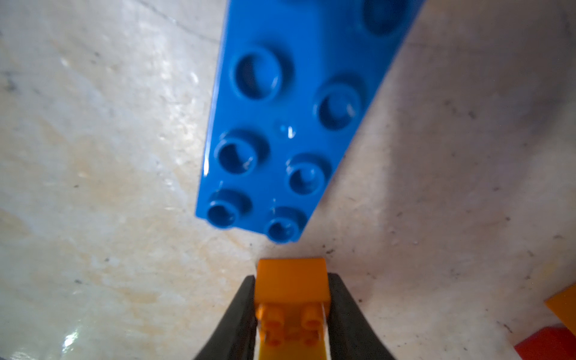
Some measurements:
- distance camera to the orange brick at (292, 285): 87 mm
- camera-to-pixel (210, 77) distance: 58 mm
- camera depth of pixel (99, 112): 62 mm
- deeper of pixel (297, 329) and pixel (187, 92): Pixel (297, 329)
